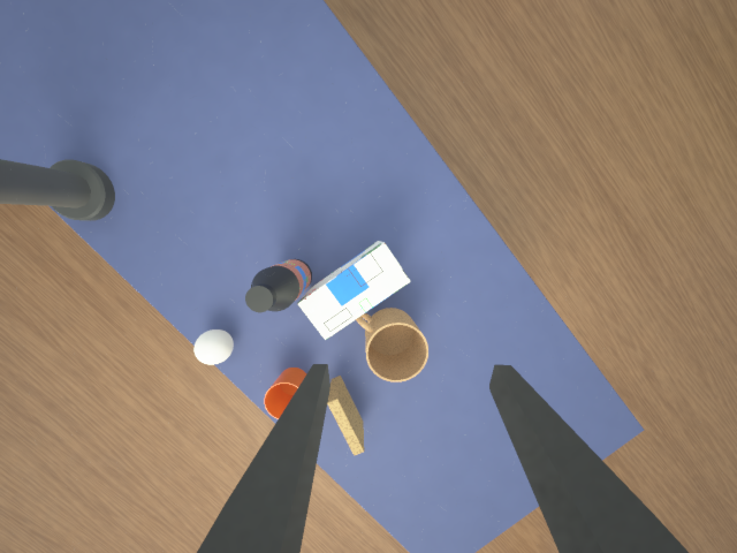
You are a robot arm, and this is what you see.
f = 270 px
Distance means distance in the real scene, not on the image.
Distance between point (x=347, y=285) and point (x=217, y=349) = 24 centimetres
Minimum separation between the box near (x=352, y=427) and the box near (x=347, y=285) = 11 centimetres
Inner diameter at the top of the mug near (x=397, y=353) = 9 centimetres
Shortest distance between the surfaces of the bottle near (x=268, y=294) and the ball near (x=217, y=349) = 12 centimetres
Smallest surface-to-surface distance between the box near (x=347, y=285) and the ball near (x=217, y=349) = 16 centimetres
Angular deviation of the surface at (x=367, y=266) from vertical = 90 degrees
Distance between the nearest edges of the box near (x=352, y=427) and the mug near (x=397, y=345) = 8 centimetres
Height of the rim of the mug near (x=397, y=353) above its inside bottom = 8 centimetres
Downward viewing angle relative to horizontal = 81 degrees
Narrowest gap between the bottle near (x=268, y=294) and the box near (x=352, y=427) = 17 centimetres
